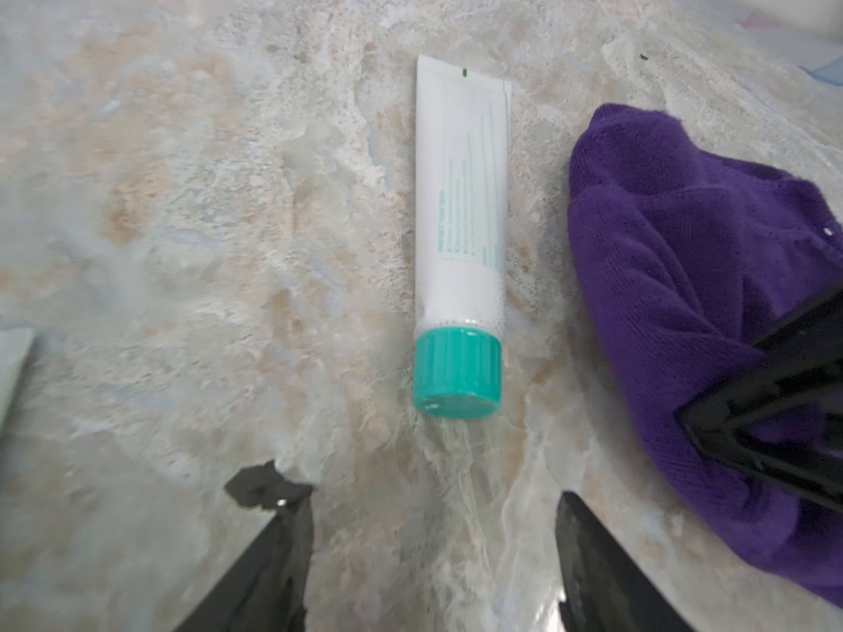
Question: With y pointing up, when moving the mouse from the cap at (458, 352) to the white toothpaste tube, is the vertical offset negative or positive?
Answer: positive

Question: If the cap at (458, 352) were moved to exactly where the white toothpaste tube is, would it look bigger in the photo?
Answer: no

